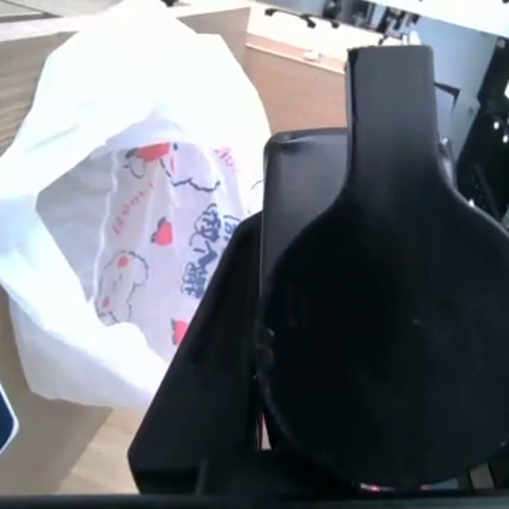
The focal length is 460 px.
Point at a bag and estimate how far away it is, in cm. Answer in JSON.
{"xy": [118, 211], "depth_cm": 46.6}
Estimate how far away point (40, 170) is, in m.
0.249
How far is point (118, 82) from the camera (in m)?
0.275
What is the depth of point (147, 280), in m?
0.501
